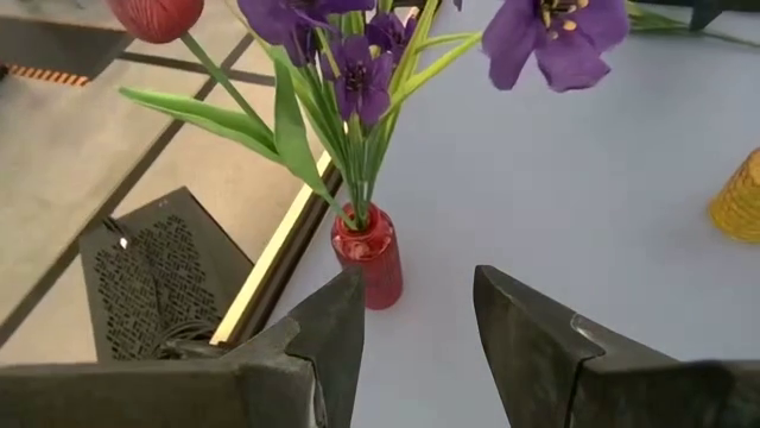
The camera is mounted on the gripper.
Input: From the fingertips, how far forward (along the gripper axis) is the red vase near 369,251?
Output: 0.18 meters
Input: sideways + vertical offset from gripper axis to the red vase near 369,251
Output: left: 0.02 meters and down: 0.07 meters
